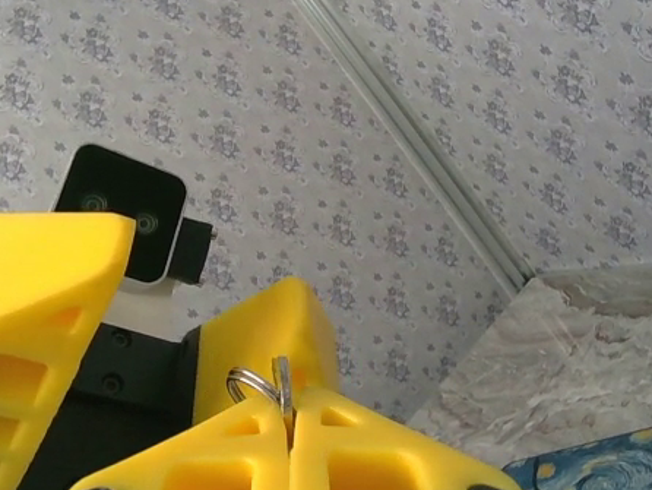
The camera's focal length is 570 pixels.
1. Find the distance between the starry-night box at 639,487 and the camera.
approx. 35.9 centimeters
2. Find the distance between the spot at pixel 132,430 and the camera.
approx. 15.6 centimeters
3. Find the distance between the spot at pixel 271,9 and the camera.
approx. 78.8 centimeters
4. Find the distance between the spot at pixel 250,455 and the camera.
approx. 7.3 centimeters
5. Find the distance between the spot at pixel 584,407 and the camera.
approx. 55.9 centimeters
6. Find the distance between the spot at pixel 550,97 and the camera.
approx. 63.5 centimeters
